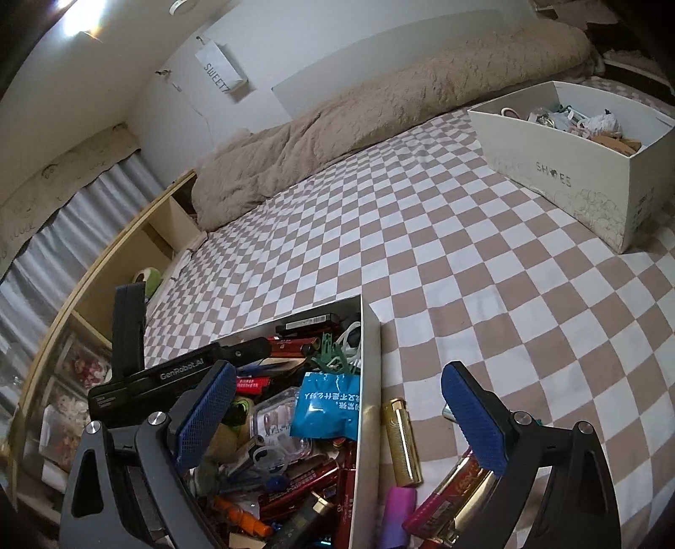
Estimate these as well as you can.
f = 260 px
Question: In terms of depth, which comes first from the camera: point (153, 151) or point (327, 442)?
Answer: point (327, 442)

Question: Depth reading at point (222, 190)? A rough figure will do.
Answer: 38 in

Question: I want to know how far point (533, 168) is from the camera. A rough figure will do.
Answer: 10 in

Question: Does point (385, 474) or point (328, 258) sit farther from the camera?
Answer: point (328, 258)

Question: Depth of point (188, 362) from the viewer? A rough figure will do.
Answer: 6 in

